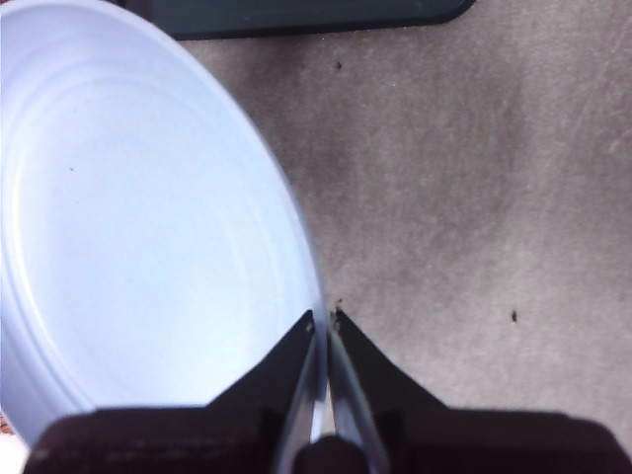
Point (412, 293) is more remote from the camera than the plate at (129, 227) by 5.3 cm.
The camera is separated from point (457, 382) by 22.8 cm.
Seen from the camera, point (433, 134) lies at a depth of 23.3 cm.
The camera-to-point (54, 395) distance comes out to 21.1 cm.
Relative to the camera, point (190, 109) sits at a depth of 15.3 cm.
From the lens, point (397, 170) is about 24.1 cm away.
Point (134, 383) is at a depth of 20.2 cm.
